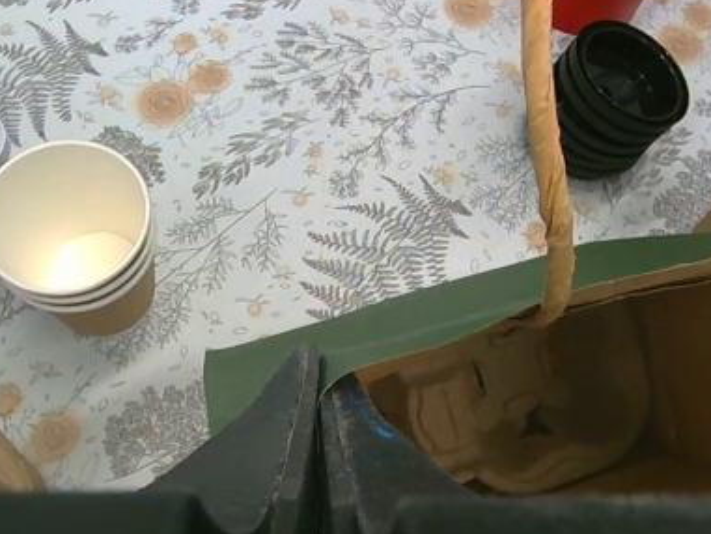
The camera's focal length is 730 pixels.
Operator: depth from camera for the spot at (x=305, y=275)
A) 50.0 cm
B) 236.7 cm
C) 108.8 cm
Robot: A
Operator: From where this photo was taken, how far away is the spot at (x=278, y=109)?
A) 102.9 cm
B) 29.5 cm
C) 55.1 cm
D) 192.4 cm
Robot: C
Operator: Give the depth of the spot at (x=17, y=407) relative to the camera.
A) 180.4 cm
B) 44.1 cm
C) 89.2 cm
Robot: B
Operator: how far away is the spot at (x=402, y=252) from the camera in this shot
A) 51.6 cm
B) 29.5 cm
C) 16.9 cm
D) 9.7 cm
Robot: A
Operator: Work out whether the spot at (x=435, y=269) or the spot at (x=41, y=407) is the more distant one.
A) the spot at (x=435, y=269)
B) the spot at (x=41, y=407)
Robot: A
